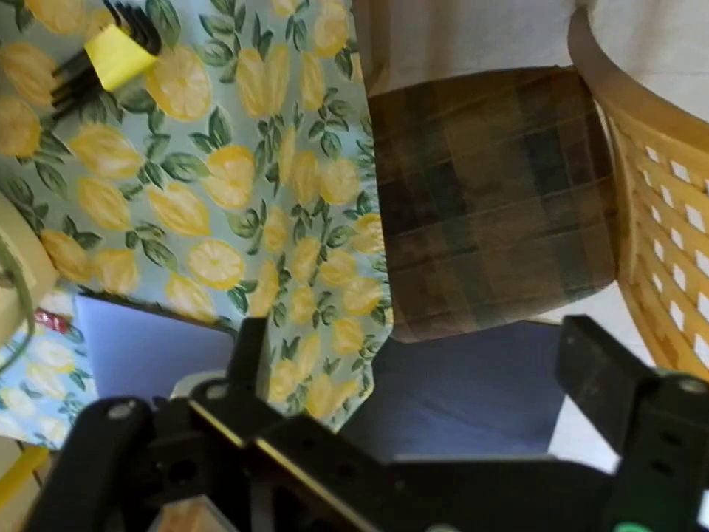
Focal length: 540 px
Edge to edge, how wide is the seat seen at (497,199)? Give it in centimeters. 34.9 cm.
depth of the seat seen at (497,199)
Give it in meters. 0.844 m.
